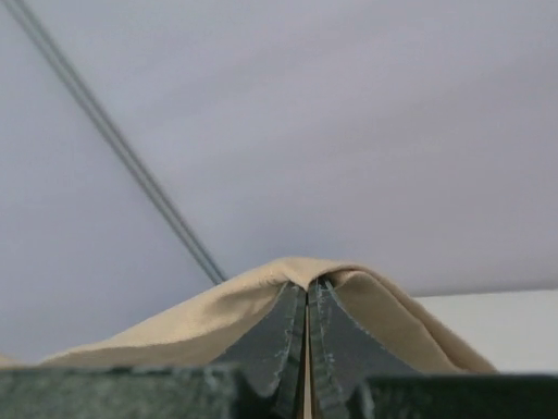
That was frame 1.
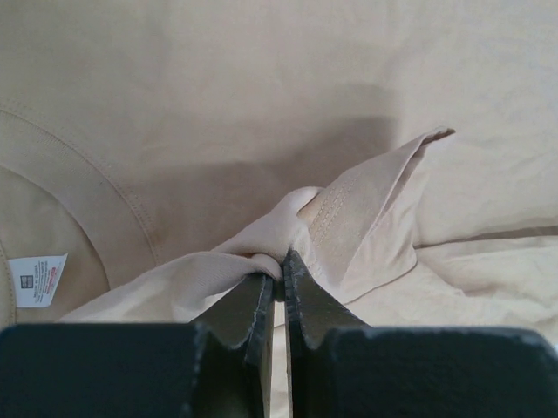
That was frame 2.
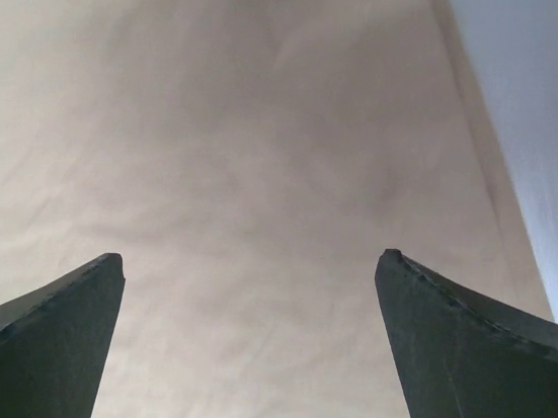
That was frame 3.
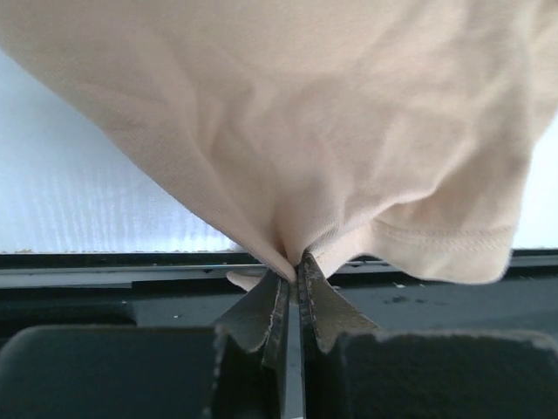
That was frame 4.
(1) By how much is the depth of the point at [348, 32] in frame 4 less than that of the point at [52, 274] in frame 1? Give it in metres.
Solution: 0.864 m
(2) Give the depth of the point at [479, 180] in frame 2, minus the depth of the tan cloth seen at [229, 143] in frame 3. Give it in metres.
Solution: 0.100 m
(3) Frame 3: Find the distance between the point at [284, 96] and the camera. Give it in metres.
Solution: About 0.169 m
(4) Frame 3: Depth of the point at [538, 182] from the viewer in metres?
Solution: About 0.165 m
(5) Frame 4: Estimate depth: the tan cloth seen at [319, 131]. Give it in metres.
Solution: About 0.139 m
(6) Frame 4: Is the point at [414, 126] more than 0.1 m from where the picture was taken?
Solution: Yep
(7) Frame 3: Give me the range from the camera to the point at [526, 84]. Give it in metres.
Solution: About 0.152 m
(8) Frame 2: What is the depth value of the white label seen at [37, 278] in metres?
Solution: About 0.185 m
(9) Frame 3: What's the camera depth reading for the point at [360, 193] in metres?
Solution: About 0.179 m
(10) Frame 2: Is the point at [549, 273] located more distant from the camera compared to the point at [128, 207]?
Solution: Yep
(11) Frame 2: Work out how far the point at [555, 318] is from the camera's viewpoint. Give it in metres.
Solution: About 0.342 m
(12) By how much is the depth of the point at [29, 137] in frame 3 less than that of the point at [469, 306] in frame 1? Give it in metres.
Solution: 0.649 m
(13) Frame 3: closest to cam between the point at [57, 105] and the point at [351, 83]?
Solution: The point at [351, 83]
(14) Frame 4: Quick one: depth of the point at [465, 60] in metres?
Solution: About 0.137 m
